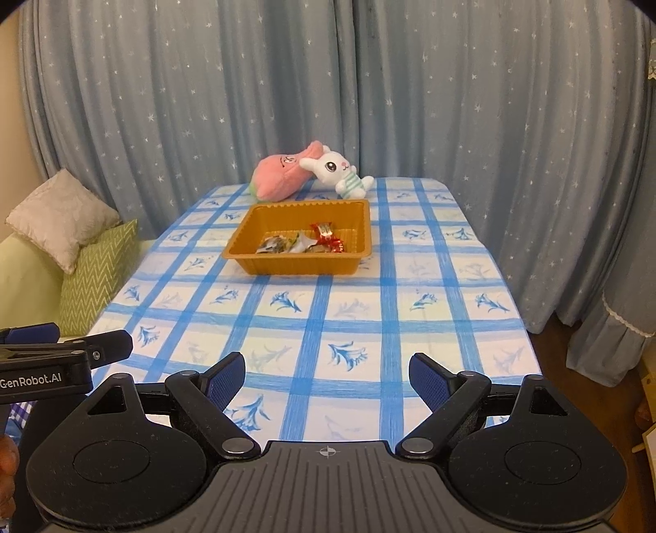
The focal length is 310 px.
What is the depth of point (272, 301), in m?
0.521
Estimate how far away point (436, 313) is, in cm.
46.4
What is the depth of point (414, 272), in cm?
55.0
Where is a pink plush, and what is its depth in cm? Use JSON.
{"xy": [279, 176], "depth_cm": 76.9}
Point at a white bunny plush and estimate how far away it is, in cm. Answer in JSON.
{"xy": [331, 169], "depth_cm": 73.2}
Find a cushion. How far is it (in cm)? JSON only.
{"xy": [71, 204], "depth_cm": 93.5}
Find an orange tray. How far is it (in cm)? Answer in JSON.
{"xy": [265, 221], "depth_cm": 68.9}
